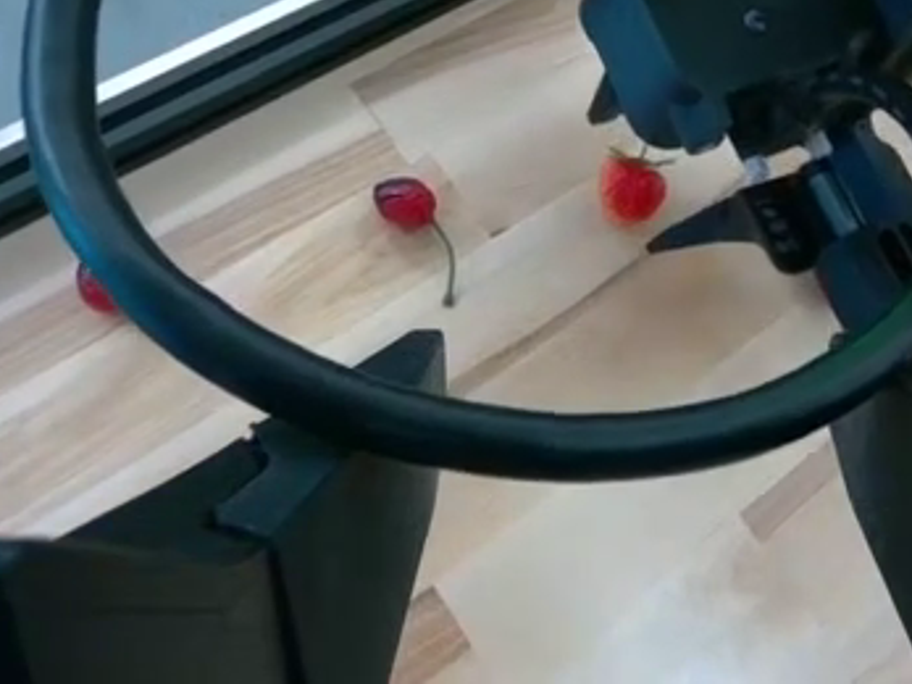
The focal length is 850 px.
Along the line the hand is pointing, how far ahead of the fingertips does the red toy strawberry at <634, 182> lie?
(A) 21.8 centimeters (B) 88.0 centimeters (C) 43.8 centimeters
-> A
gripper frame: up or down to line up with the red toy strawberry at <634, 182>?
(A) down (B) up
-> A
